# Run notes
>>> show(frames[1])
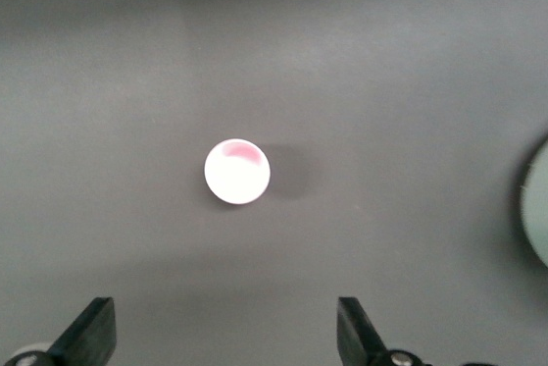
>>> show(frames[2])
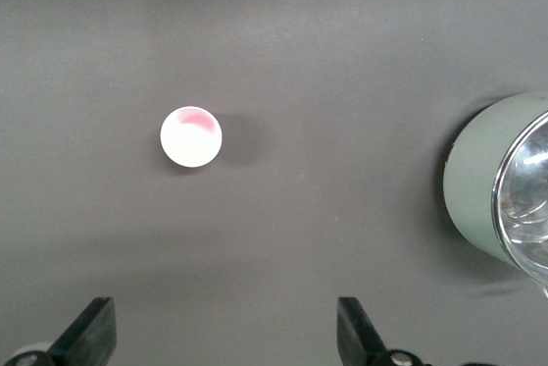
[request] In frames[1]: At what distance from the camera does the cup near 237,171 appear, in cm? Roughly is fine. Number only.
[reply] 50
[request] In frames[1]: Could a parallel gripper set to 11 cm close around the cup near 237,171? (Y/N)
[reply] Y
